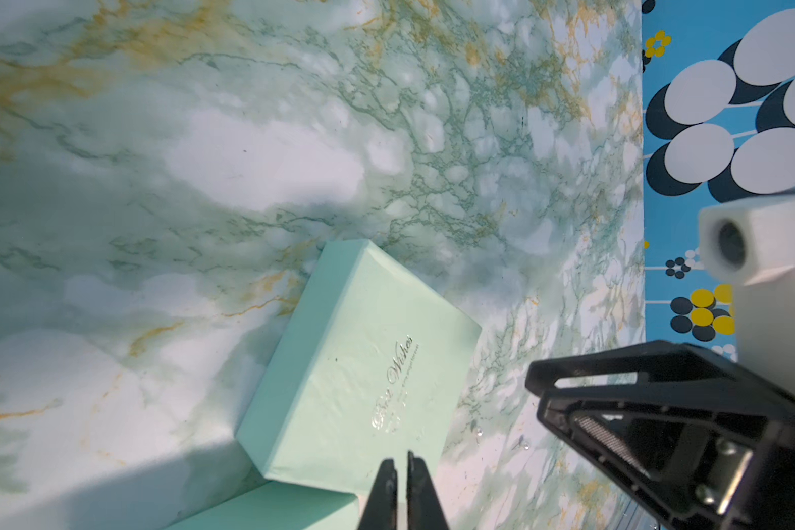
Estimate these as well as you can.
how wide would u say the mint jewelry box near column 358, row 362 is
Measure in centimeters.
9.6 cm
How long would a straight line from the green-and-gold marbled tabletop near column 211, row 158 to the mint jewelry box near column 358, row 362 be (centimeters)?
9.6 cm
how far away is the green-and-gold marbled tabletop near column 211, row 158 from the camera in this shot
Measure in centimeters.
13.4 cm
